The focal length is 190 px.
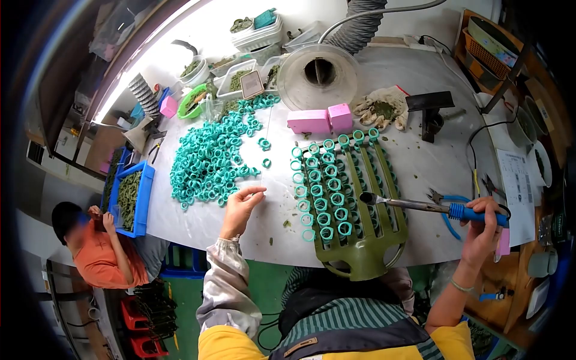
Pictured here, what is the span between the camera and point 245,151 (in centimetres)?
56.8

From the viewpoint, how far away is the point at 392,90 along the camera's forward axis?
18.08 inches

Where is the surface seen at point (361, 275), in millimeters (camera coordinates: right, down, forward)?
(125, 167, 315)

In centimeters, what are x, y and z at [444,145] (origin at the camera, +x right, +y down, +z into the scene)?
(42.1, -12.4, 39.0)

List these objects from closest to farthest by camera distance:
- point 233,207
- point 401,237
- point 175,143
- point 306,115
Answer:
point 401,237, point 233,207, point 306,115, point 175,143

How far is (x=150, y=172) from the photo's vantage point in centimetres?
70.9

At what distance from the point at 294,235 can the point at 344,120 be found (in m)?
0.318

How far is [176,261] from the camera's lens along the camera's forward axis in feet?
4.628

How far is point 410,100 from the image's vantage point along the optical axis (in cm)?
38.9

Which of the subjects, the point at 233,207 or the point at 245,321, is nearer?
the point at 245,321

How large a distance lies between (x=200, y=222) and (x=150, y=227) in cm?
35.5

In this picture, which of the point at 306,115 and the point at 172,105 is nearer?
the point at 306,115

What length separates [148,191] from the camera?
0.696 meters

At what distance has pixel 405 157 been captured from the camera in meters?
0.417

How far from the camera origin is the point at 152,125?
2.484ft

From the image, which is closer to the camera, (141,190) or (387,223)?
(387,223)

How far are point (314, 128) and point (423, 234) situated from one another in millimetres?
401

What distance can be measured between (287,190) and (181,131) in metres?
0.667

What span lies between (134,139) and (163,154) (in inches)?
10.02

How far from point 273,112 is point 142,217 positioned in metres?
0.753

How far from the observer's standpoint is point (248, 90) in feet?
1.874

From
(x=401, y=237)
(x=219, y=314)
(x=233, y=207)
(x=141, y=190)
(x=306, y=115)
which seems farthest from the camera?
(x=141, y=190)

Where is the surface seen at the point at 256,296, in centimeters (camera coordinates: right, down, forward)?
(-29.1, 77.6, 114.1)
